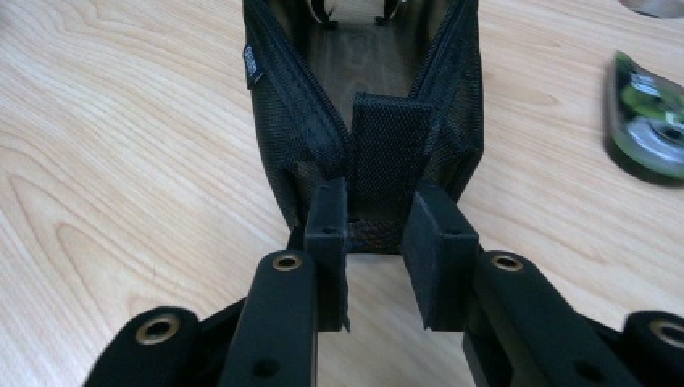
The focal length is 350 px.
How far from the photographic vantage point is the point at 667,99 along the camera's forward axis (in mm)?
185

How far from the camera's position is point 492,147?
0.613ft

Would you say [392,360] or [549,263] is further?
[549,263]

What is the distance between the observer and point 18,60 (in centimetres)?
24.8

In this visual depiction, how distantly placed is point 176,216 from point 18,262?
6.7 centimetres

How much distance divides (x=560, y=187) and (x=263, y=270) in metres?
0.16

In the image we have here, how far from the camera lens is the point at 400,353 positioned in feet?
0.41

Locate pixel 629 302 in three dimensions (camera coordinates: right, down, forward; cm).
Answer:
(11.2, 4.3, 13.6)

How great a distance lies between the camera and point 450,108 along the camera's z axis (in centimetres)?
9.6

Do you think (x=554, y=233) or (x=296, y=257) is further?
(x=554, y=233)

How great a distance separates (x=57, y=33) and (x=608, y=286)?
38.8 centimetres

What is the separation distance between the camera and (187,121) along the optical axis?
20.5 cm

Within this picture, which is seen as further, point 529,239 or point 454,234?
point 529,239

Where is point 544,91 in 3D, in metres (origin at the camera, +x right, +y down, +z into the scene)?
(0.125, -0.063, 0.214)

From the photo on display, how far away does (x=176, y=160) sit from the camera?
18.6cm

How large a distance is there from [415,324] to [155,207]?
0.13m

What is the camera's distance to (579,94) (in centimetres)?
21.2
